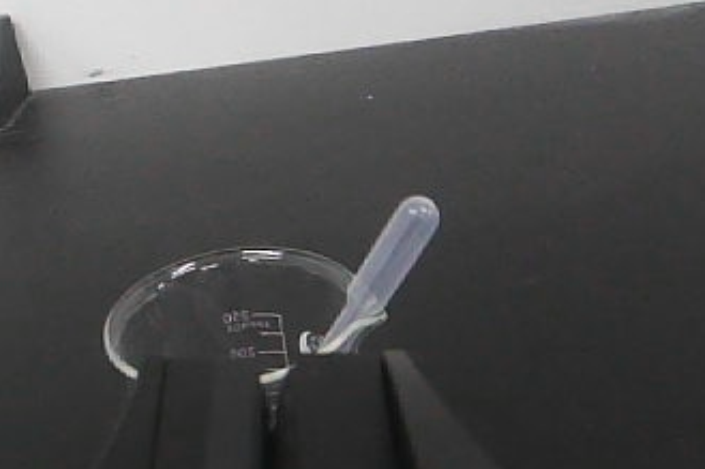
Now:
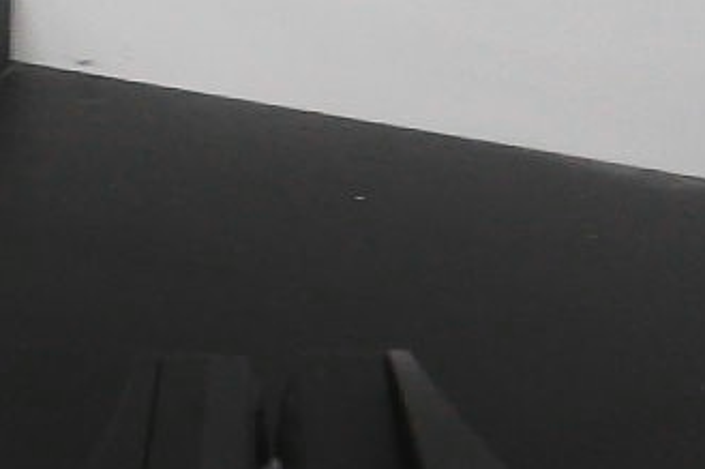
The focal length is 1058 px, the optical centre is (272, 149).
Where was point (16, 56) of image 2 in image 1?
[33, 83]
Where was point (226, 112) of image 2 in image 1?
[232, 75]
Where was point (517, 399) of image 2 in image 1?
[544, 189]
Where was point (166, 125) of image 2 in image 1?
[180, 96]
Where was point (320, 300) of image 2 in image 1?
[349, 172]
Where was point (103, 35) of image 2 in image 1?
[105, 42]
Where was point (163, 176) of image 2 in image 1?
[187, 129]
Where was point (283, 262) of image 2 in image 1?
[310, 156]
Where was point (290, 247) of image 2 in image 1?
[313, 145]
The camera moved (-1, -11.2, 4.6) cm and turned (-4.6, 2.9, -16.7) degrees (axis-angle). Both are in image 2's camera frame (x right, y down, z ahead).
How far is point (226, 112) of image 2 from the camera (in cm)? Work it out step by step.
Same point in image 1: (232, 75)
Lens distortion: small
With the camera's turn undone = (232, 75) rotated by (4.6, -2.9, 16.7) degrees = (214, -26)
Shift in y = -26 - 112 = -138 px
Pixels from centre = -26 - 149 = -175 px
Depth = (focal length × move down - pixels from centre × move ahead) / shift = (1058 × (-11.2) - (-175) × 4.6) / (-138) = (-11849.6 - (-805)) / (-138) = -11044.6 / (-138) = 80.0 cm
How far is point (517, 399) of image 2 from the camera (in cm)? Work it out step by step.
Same point in image 1: (544, 189)
Lens distortion: small
With the camera's turn undone = (544, 189) rotated by (4.6, -2.9, 16.7) degrees = (477, 173)
Shift in y = 173 - 399 = -226 px
Pixels from centre = 173 - 149 = 24 px
Depth = (focal length × move down - pixels from centre × move ahead) / shift = (1058 × (-11.2) - 24 × 4.6) / (-226) = (-11849.6 - 110.4) / (-226) = -11960 / (-226) = 52.9 cm
